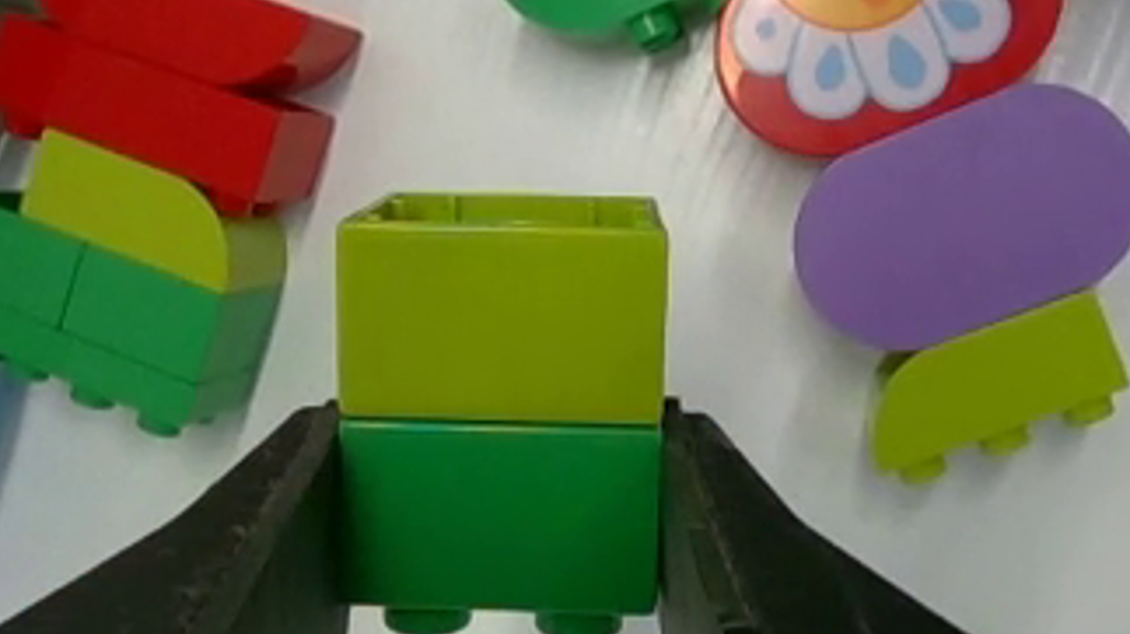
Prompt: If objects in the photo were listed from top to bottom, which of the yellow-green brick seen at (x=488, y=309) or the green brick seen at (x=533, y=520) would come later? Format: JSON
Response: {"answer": "the green brick"}

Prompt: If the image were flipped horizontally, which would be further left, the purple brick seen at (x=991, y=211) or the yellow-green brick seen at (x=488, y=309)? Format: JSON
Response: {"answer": "the purple brick"}

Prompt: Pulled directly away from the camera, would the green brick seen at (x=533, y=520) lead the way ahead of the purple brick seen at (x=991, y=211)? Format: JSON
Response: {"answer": "no"}

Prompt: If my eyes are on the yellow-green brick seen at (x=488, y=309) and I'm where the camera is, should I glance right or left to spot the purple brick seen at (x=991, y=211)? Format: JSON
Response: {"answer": "right"}

